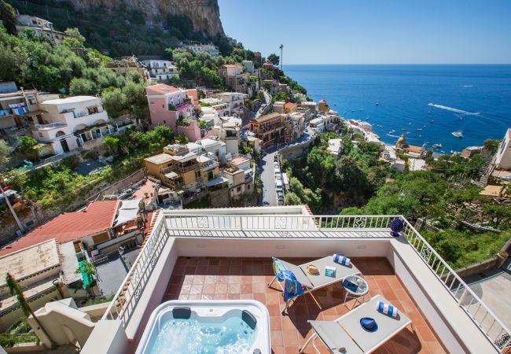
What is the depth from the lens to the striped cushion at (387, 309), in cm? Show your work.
Edges: (377, 305), (398, 313)
Actual size across the line of sight ~ 35.8 cm
Size in the image = sqrt((398 - 377)**2 + (313 - 305)**2) = 22 px
Focal length ~ 240 px
Depth = focal length * actual size / size in the image = 240 * 35.8 / 22 = 390.5 cm
